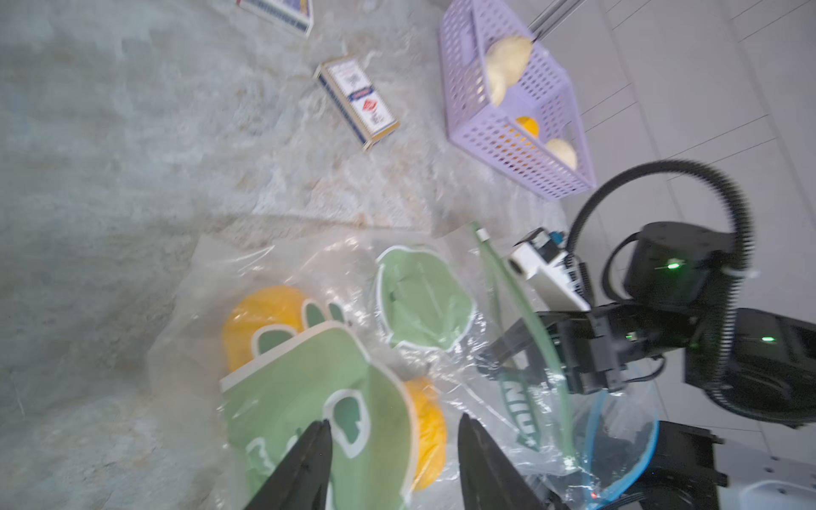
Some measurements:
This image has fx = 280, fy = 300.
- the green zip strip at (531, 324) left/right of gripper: right
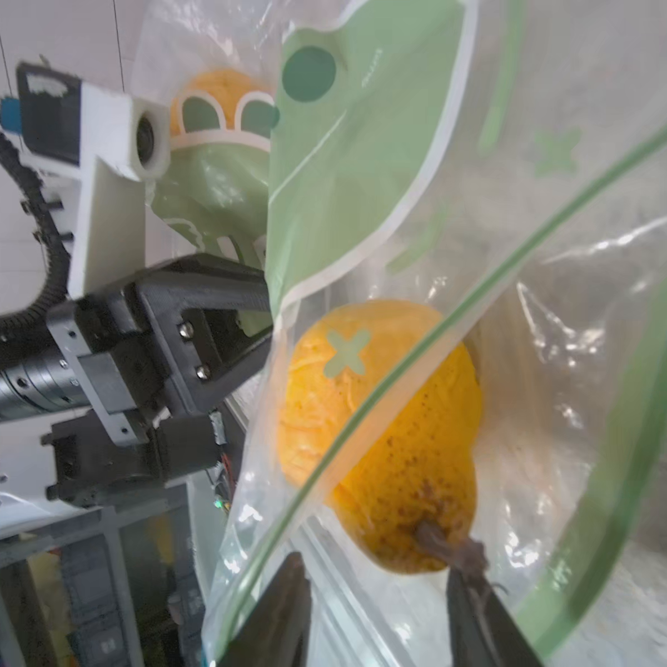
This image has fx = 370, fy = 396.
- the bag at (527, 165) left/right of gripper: right
